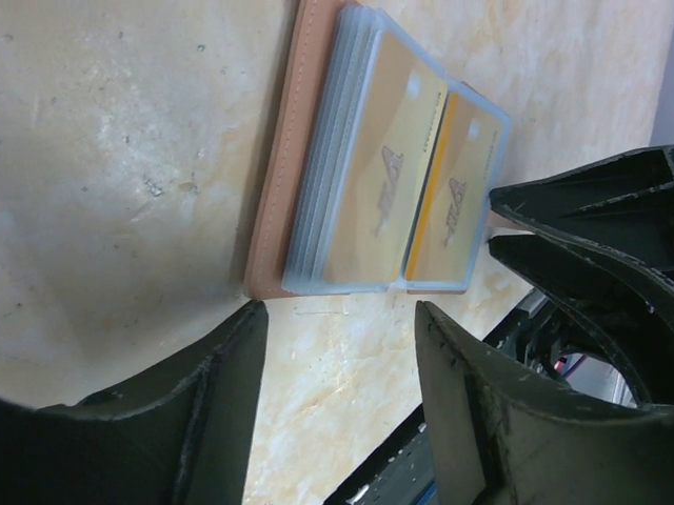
1. checking depth order, point 63,28 or point 269,219 nearer the camera?
Point 63,28 is nearer.
2. In this picture, how far from the camera is point 665,356 (metres)?
0.225 m or so.
3. What distance separates point 572,54 from the camera (metres)?
0.304 m from the camera.
4. What is the distance between the camera and point 146,170 (metres)?
The depth is 0.121 m.
